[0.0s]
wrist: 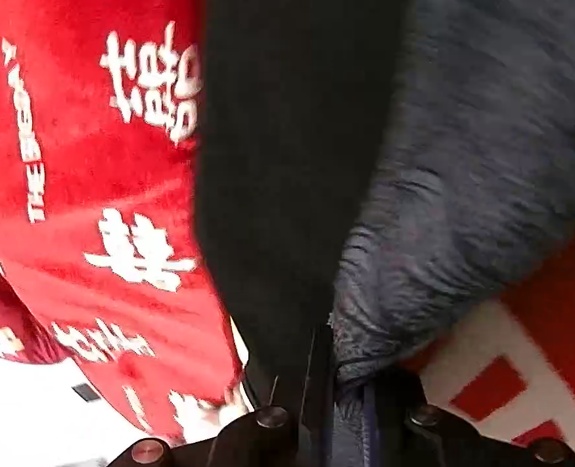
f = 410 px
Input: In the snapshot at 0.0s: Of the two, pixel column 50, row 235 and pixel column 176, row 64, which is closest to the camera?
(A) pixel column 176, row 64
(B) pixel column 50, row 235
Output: A
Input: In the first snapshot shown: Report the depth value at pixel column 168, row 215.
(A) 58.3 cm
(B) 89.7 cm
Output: A
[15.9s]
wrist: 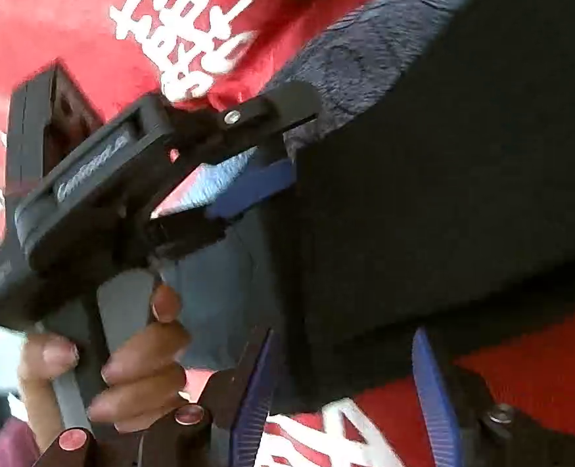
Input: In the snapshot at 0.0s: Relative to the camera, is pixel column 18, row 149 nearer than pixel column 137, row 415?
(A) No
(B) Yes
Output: B
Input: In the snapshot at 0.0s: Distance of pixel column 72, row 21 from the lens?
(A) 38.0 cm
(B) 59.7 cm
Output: A
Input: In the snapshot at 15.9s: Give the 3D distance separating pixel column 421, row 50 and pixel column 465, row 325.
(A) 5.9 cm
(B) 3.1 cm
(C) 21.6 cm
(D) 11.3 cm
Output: D
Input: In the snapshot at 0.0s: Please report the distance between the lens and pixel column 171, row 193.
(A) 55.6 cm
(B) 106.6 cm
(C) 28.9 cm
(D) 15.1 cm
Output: A
